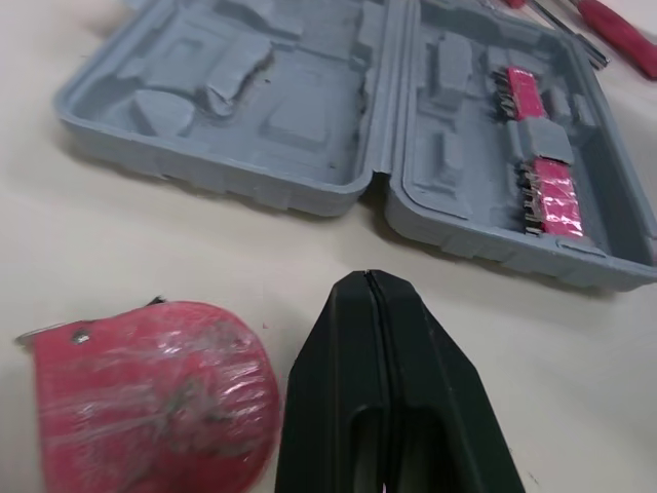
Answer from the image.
Compute the depth of the tape measure at pixel column 144, row 390 in camera coordinates.
A. 96 mm
B. 57 mm
-> A. 96 mm
Compute the depth of the point at column 403, row 74 in camera coordinates.
A. 139 mm
B. 96 mm
C. 202 mm
D. 293 mm
-> C. 202 mm
Compute the depth of the point at column 293, row 87 in camera coordinates.
A. 304 mm
B. 189 mm
C. 74 mm
D. 118 mm
-> B. 189 mm
Compute the depth of the point at column 527, row 235 in camera coordinates.
A. 82 mm
B. 149 mm
C. 25 mm
D. 45 mm
-> B. 149 mm
Compute the depth of the point at column 151, row 15 in camera coordinates.
A. 196 mm
B. 91 mm
C. 420 mm
D. 43 mm
-> A. 196 mm
Compute the depth of the point at column 434, row 112 in camera coordinates.
A. 378 mm
B. 199 mm
C. 1361 mm
D. 717 mm
-> B. 199 mm
